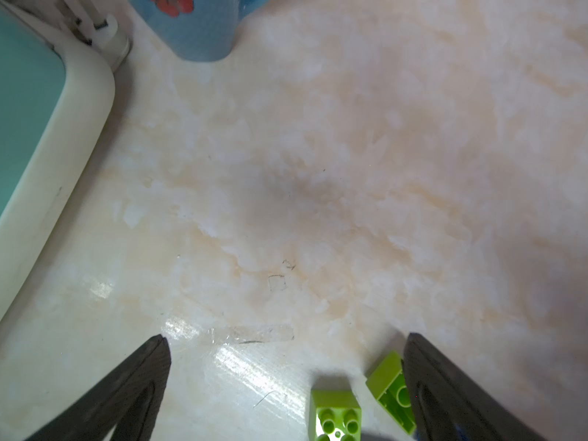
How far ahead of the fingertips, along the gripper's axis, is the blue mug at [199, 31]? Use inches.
5
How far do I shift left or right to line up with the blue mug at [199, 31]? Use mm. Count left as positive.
51
